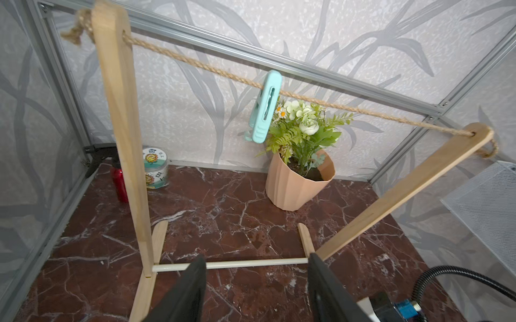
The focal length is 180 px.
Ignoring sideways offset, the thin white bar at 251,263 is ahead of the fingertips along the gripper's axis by two hundred thirty-seven millimetres.
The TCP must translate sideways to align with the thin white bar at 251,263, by twelve millimetres left.
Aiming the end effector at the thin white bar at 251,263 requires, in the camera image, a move down.
